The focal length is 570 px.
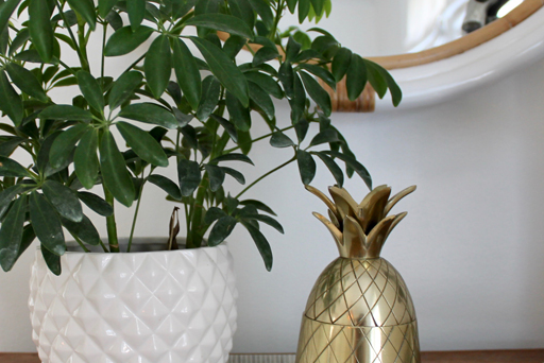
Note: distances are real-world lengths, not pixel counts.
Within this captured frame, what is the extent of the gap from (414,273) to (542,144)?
0.97 feet

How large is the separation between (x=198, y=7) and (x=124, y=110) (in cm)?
15

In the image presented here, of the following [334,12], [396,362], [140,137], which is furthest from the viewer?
[334,12]

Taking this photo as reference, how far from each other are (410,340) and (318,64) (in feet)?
1.15

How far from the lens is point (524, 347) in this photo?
1.00 metres

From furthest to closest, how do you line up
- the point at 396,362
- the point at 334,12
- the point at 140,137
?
the point at 334,12, the point at 396,362, the point at 140,137

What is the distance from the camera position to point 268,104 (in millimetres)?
597

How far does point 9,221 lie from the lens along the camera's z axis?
19.2 inches

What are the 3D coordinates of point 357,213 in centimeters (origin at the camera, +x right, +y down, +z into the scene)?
(9, 3, 62)

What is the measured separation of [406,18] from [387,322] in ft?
1.80

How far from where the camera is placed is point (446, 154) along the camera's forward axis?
0.99 meters

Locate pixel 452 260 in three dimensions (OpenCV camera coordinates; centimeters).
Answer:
(30, 13, 99)

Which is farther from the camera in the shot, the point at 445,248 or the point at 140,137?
the point at 445,248

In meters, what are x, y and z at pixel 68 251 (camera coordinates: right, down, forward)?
(-0.23, 0.08, 0.61)

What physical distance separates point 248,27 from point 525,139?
62 cm

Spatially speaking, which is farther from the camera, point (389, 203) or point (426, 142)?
point (426, 142)

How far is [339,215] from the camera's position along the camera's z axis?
2.10 ft

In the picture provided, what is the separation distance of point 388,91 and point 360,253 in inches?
14.8

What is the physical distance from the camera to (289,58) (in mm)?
669

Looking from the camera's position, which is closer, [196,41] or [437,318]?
[196,41]

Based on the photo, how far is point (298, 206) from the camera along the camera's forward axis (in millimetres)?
962

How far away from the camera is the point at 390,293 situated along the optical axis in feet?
1.98

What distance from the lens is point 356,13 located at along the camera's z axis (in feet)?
3.08
